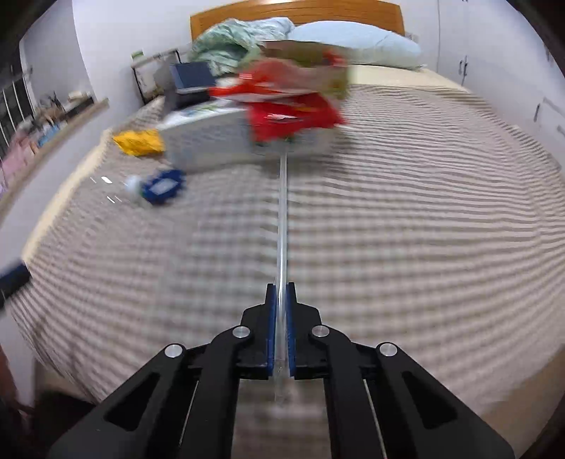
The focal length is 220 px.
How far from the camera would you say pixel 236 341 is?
0.074 m

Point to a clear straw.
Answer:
(282,211)

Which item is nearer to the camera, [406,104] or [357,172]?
[357,172]

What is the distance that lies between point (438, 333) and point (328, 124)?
22.9 centimetres

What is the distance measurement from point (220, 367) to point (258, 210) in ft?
0.503

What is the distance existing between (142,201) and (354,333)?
275 mm

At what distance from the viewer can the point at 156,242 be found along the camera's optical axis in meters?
0.190

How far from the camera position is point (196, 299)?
15.0 cm

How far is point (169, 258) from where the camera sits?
17.6 centimetres

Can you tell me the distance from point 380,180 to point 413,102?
427mm

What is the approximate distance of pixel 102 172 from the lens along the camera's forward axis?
1.117 ft

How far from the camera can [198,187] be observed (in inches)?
9.21

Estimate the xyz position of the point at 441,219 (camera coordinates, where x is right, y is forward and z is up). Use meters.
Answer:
(0.163, 0.177, 0.015)

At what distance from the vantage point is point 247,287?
153 millimetres

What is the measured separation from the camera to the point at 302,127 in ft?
0.706

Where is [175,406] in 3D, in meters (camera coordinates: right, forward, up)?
(-0.034, 0.046, -0.055)

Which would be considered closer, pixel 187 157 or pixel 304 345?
pixel 304 345

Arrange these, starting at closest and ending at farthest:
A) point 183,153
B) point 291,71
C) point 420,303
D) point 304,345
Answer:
point 304,345, point 420,303, point 291,71, point 183,153
